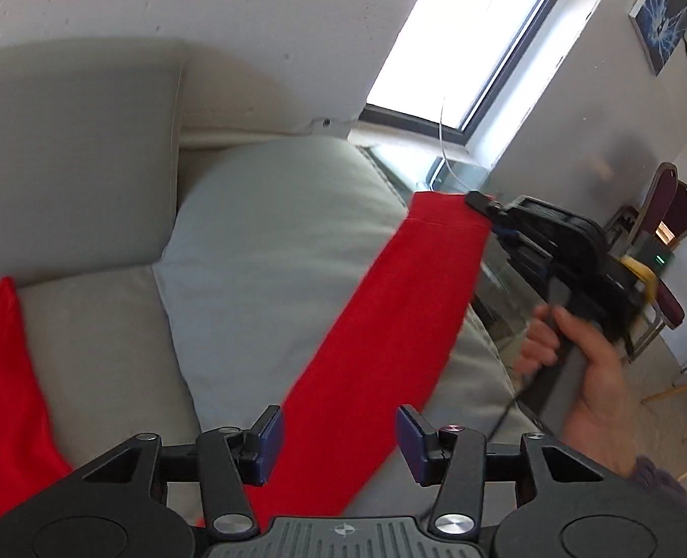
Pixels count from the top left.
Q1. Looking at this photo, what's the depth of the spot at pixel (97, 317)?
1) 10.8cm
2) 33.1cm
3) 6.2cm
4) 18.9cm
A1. 2

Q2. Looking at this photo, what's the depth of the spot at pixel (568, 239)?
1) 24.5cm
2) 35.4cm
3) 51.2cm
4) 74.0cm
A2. 1

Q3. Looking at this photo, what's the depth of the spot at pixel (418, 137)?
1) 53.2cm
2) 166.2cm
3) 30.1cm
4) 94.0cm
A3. 4

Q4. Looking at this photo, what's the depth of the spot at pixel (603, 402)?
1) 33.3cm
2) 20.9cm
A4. 2

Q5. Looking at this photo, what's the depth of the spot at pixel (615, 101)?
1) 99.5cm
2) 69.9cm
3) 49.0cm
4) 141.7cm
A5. 1

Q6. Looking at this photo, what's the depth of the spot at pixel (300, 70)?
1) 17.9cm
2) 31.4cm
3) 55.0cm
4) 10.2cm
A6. 3

